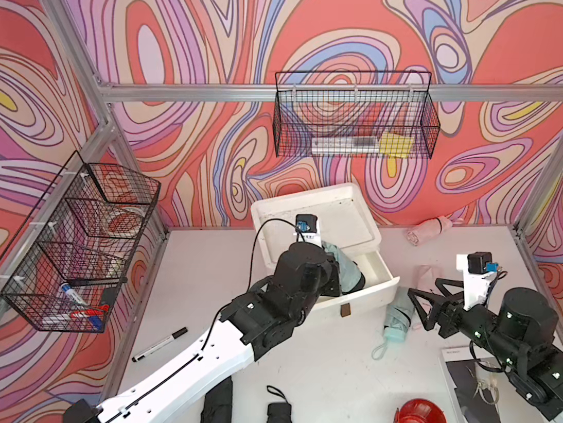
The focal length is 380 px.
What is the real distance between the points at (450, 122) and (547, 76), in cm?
23.4
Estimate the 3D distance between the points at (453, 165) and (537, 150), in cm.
22.9
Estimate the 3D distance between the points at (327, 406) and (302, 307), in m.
0.42
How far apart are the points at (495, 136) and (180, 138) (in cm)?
85.6
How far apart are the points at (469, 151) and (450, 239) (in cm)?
28.0
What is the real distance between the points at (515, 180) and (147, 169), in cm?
108.6
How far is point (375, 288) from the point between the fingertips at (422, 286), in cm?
13.0
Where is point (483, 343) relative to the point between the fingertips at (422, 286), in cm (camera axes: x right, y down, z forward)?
7.2, 8.5, -10.1
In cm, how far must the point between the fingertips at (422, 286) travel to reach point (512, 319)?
20.3
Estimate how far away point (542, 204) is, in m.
1.16
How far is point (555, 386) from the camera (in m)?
0.50
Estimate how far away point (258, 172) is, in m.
1.12
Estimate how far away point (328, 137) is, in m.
1.03
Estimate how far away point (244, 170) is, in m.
1.11
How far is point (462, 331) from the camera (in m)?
0.62
